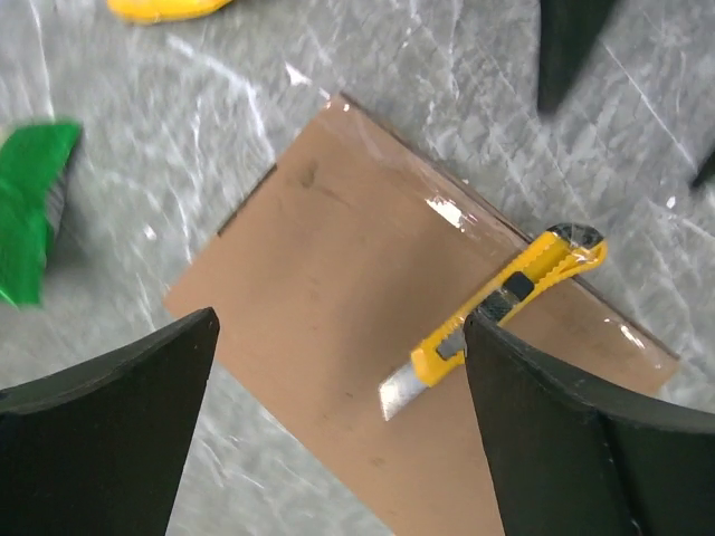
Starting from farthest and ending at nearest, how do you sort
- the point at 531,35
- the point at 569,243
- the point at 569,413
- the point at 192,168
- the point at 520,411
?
the point at 192,168
the point at 531,35
the point at 569,243
the point at 520,411
the point at 569,413

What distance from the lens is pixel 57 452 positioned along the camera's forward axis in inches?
2.80

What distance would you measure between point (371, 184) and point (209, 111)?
18.0 centimetres

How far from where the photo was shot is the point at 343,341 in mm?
269

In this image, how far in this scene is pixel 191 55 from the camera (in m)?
0.371

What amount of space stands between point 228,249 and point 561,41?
0.216 meters

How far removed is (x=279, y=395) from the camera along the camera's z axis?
273mm

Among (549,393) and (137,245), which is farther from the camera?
(137,245)

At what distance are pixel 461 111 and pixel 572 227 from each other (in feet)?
0.451

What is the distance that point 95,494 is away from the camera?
0.267 feet

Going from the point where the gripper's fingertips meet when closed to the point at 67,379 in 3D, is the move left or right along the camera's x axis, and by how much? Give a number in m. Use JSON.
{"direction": "left", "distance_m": 0.052}

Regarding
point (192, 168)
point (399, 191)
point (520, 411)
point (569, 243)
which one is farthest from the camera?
point (192, 168)

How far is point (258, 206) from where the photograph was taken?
284 mm

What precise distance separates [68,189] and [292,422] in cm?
29.2

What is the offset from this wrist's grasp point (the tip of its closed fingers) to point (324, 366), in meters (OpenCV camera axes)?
(-0.013, 0.041, 0.120)

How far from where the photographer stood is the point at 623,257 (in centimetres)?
30.5

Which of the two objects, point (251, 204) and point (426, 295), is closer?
point (426, 295)

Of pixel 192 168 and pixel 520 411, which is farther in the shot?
pixel 192 168

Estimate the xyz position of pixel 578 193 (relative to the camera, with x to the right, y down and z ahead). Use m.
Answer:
(0.160, -0.055, 0.313)

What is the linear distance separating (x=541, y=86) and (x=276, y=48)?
0.269 meters

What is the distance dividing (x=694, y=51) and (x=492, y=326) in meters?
0.318

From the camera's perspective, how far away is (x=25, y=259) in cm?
30.8

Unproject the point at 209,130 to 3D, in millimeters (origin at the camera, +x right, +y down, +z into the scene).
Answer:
(-122, -117, 363)

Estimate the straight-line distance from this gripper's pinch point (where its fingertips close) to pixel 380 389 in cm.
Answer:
12.7

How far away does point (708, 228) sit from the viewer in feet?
0.976

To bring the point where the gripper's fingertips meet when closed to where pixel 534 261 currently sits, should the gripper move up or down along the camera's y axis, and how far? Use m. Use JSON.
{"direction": "up", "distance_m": 0.023}

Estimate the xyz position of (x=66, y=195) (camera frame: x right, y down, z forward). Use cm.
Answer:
(-25.5, -6.6, 38.1)
